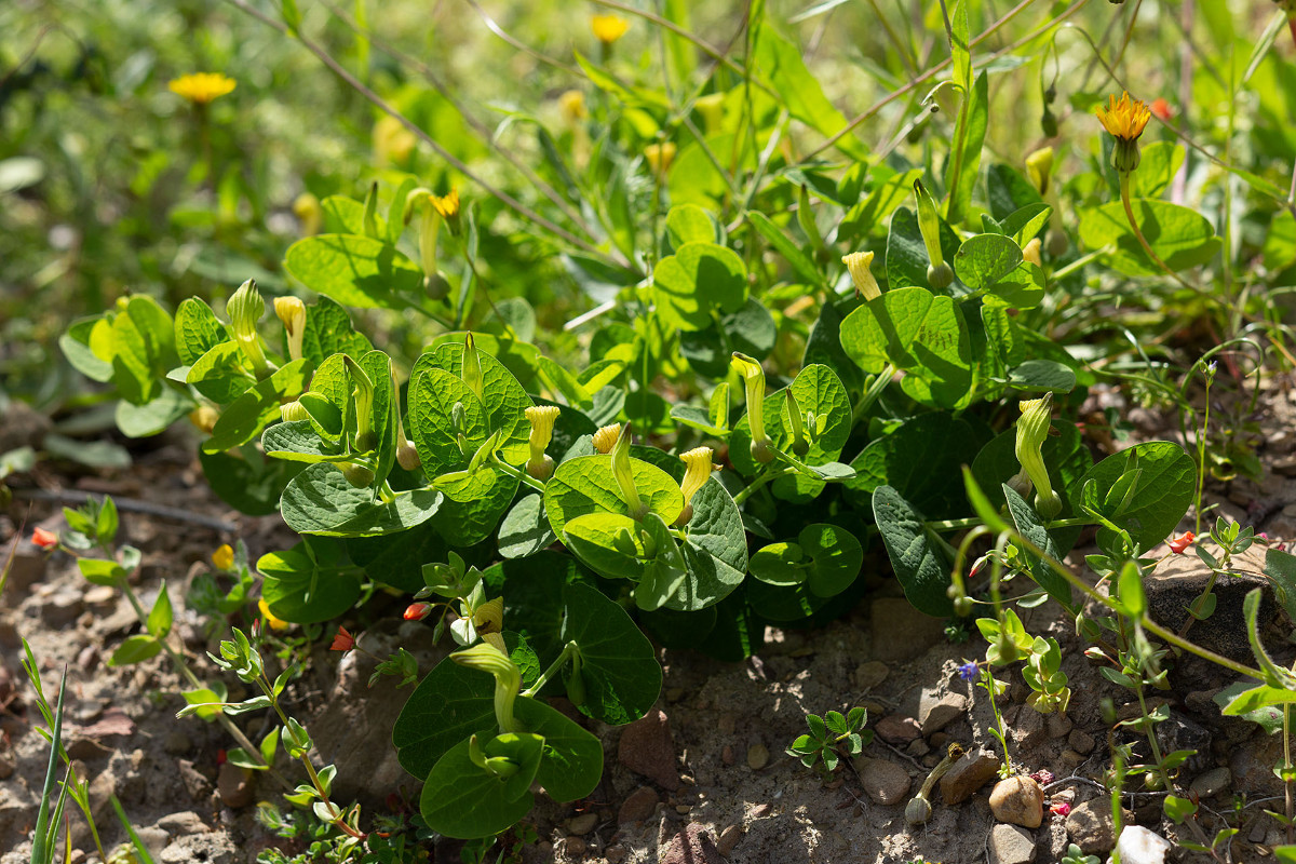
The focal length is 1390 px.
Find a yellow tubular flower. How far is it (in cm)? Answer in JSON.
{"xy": [1035, 455], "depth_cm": 51.1}
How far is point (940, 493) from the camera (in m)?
0.574
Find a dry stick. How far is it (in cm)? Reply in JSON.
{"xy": [132, 507], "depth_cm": 73.2}
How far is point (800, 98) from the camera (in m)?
0.694
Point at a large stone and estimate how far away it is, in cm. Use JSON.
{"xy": [1226, 591], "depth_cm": 53.7}
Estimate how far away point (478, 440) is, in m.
0.539
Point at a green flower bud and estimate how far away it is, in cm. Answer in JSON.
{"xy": [499, 671], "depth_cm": 48.3}
